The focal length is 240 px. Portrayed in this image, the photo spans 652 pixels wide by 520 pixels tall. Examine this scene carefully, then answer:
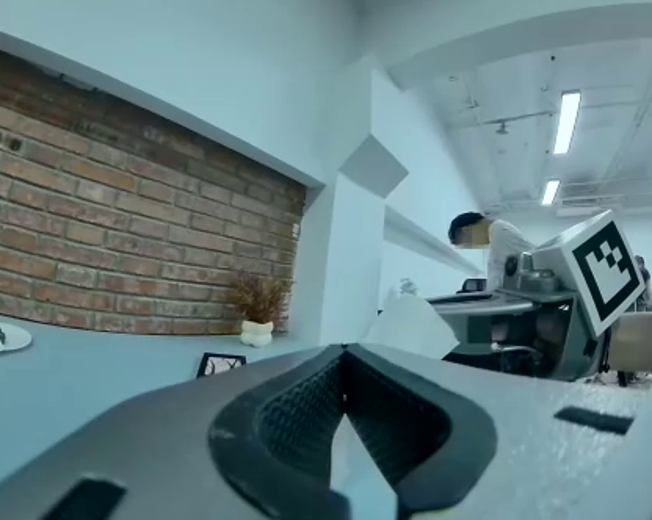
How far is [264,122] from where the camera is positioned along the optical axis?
760mm

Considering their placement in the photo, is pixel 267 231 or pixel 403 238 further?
pixel 403 238

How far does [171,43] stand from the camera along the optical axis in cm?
47.5

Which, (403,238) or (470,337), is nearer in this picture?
(470,337)

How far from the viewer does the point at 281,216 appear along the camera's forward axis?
1.006 m

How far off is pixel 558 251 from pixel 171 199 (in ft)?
2.895

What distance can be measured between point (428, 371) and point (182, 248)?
0.820 m

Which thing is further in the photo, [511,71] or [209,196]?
[511,71]

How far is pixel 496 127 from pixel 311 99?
2.836m

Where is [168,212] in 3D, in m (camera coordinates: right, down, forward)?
(-0.506, -0.142, 0.675)

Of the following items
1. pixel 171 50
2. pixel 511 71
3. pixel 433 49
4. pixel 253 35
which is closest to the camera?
pixel 171 50

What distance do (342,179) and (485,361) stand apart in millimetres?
961

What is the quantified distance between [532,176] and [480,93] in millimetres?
2394

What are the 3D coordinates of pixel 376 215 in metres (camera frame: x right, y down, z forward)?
(0.266, -0.231, 1.197)

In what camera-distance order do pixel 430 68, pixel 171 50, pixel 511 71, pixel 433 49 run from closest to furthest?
pixel 171 50
pixel 433 49
pixel 430 68
pixel 511 71

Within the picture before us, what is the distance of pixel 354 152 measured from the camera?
3.086 ft

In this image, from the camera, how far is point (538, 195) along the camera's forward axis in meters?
3.686

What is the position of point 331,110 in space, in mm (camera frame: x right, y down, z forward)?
(21, -734, 1024)

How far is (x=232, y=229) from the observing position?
84.8 centimetres

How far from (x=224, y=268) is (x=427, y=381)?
0.862 metres

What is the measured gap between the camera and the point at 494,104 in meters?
1.998

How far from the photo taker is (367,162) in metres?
1.003

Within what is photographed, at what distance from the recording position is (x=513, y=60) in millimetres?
1420
